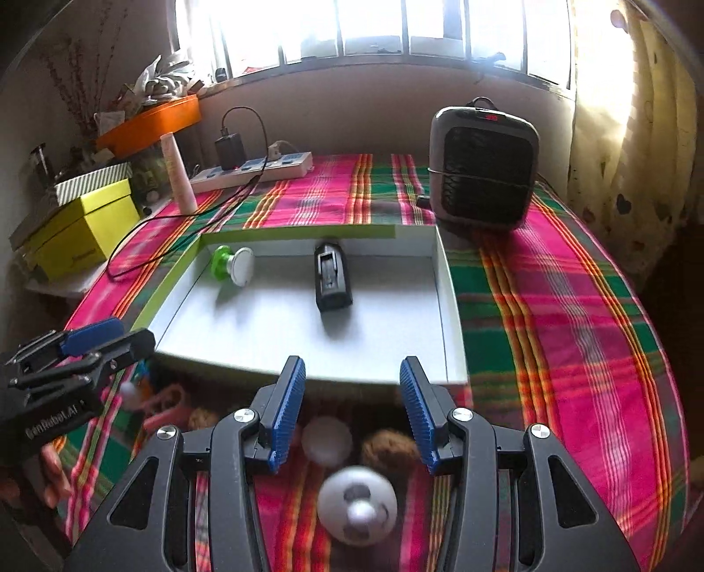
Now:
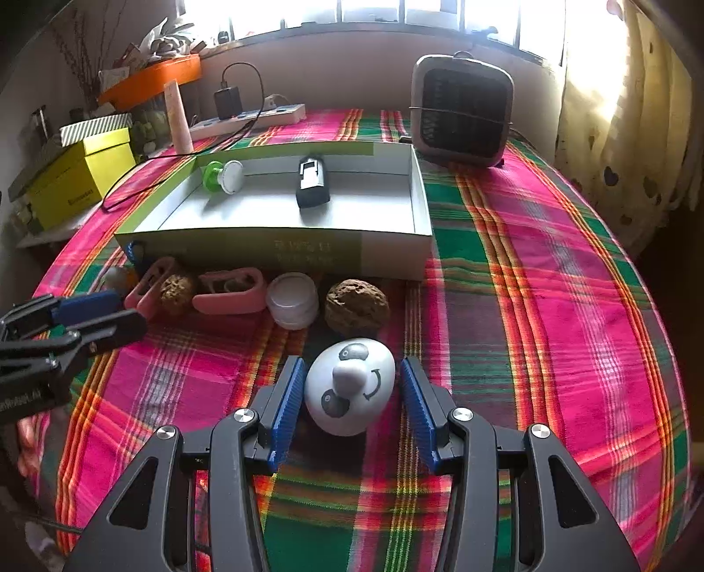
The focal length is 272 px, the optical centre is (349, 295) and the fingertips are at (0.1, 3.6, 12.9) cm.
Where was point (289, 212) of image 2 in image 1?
[309, 316]
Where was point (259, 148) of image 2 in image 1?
[269, 228]
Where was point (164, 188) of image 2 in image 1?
[170, 277]
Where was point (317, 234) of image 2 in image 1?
[349, 386]
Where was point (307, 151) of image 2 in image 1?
[322, 233]
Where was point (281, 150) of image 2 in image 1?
[293, 232]
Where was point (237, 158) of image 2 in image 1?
[247, 243]
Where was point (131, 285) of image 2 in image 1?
[145, 398]
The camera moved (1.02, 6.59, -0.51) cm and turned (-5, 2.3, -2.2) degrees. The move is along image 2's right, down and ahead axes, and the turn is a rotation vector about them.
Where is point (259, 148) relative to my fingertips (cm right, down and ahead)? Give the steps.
In image 1: (269, 228)
Lens distortion: too large to triangulate
Depth by eye: about 24.0 cm
Right of the camera: about -9.3 cm
Down from the camera: about -15.2 cm
From the fingertips = (right, down, depth) - fingertips = (-9.3, -15.2, 24.0) - (0.1, 3.6, 12.9) = (-9.4, -18.8, 11.1) cm
Is that point where the fingertips would close? no
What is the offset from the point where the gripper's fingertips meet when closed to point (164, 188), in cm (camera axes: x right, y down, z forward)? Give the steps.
In image 1: (170, 277)
Lens distortion: too large to triangulate
Depth by eye: about 21.1 cm
Right of the camera: about -18.6 cm
Down from the camera: about -10.8 cm
From the fingertips = (right, down, depth) - fingertips = (-18.6, -10.8, 21.1) - (0.1, 3.6, 12.9) = (-18.7, -14.4, 8.2) cm
Is that point where the fingertips would close? no
